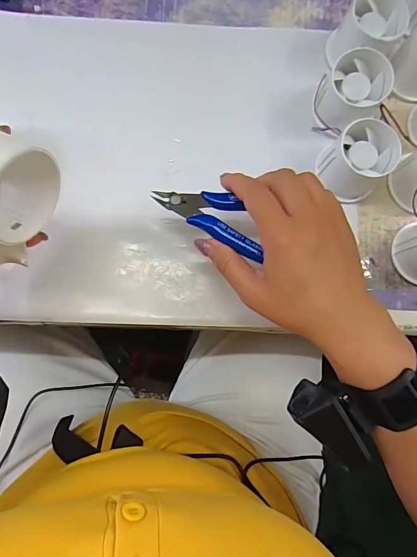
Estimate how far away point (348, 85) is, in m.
0.298
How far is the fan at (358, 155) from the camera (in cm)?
32.0
